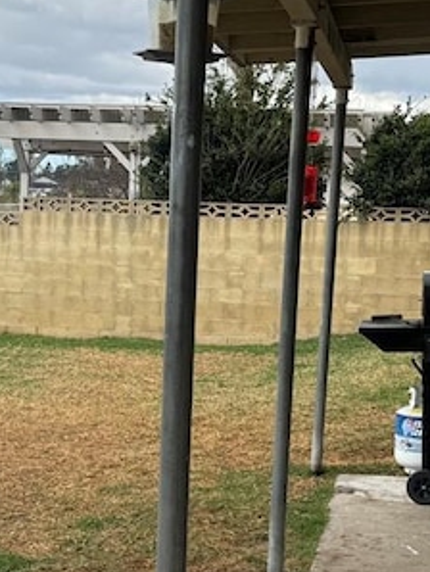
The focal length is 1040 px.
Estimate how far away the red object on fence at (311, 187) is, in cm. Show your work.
Opposite edges: (311, 163), (311, 210)
True span ≈ 24.2 cm
Span in pixels = 210 − 163 = 47 px
Depth = focal length × true span ÷ span in pixels = 1040 × 24.2 ÷ 47 = 535.5 cm
